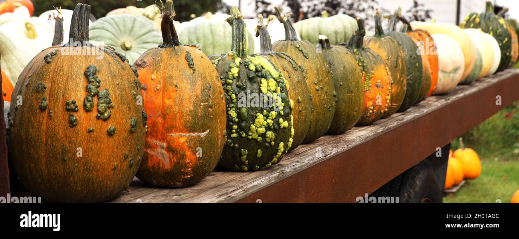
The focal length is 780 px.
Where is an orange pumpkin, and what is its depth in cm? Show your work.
Location: (425, 54)
Edge pixels: (406, 20), (435, 88)
Apparent size = sqrt((435 - 406)^2 + (88 - 20)^2) = 74 px
Physical size: about 30.0 cm
Depth = focal length * physical size / apparent size = 780 * 30.0 / 74 = 316.2 cm
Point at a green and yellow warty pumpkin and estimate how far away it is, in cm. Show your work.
Location: (253, 105)
Edge pixels: (236, 6), (261, 168)
Apparent size = sqrt((261 - 236)^2 + (168 - 6)^2) = 164 px
Physical size: about 41.8 cm
Depth = focal length * physical size / apparent size = 780 * 41.8 / 164 = 198.8 cm
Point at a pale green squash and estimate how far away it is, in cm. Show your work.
Location: (211, 34)
Edge pixels: (179, 30), (254, 41)
Apparent size = sqrt((254 - 179)^2 + (41 - 30)^2) = 76 px
Physical size: about 26.1 cm
Depth = focal length * physical size / apparent size = 780 * 26.1 / 76 = 267.9 cm
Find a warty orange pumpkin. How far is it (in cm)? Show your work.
Location: (371, 78)
Edge pixels: (359, 18), (380, 118)
Apparent size = sqrt((380 - 359)^2 + (118 - 18)^2) = 102 px
Physical size: about 33.5 cm
Depth = focal length * physical size / apparent size = 780 * 33.5 / 102 = 256.2 cm
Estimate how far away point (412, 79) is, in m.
2.89
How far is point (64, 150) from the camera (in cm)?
170.9
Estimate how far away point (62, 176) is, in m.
1.72
